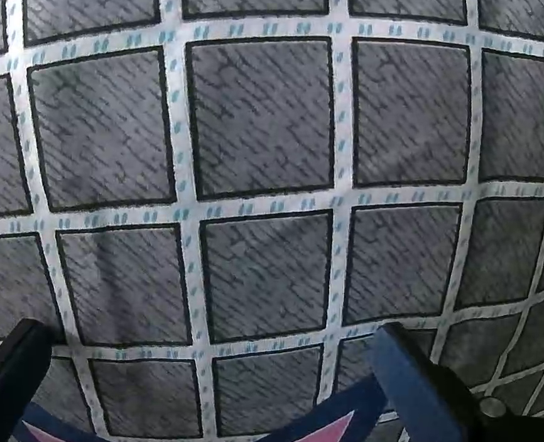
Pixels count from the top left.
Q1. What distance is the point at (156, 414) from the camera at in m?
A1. It's about 0.128 meters away.

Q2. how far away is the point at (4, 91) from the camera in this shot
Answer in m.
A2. It's about 0.076 meters away.

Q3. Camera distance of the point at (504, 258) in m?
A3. Roughly 0.119 meters from the viewpoint.

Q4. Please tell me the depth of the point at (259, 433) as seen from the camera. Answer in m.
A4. I'd estimate 0.140 meters.

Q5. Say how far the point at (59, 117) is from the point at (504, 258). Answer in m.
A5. Looks like 0.144 meters.

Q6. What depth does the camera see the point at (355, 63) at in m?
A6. The point at (355, 63) sits about 0.087 meters away.

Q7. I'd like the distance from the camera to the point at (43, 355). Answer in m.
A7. Around 0.100 meters.

